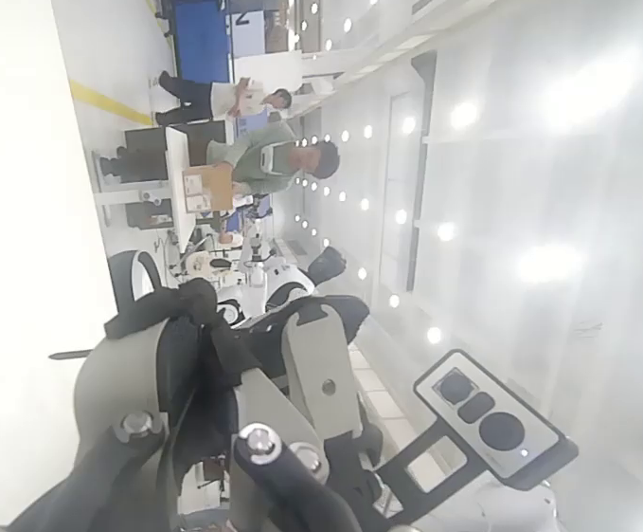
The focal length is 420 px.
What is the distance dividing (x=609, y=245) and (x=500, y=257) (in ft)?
3.34

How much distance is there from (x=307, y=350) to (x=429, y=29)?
6.60m

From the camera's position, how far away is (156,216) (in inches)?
104.49

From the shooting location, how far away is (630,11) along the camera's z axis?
442.0 centimetres

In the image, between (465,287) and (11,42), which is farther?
(465,287)

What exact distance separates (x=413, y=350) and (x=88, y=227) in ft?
19.70

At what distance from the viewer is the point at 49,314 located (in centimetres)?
42.8

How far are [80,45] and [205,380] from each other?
332.5 centimetres

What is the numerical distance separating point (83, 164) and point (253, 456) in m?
0.67

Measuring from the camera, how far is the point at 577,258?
4.62 metres

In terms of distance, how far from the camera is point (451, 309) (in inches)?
229.66

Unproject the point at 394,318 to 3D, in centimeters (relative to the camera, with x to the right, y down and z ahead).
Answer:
(97.3, 82.5, 669.4)

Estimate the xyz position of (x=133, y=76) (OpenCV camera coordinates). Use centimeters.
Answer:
(-178.1, -175.6, 394.4)

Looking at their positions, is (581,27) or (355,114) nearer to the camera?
(581,27)

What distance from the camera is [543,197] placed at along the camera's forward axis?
4.92 meters

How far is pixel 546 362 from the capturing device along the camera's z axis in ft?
15.79

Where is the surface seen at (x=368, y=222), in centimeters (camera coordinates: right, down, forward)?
(60.6, -60.8, 716.1)

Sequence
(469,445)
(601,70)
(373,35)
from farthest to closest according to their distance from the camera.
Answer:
1. (373,35)
2. (601,70)
3. (469,445)

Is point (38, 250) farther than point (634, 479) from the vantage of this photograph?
No

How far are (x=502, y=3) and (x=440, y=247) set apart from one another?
2.50 m

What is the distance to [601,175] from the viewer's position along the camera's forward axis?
14.739 ft

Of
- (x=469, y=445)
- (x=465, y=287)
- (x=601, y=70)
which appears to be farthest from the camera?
(x=465, y=287)

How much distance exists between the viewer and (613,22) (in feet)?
14.85
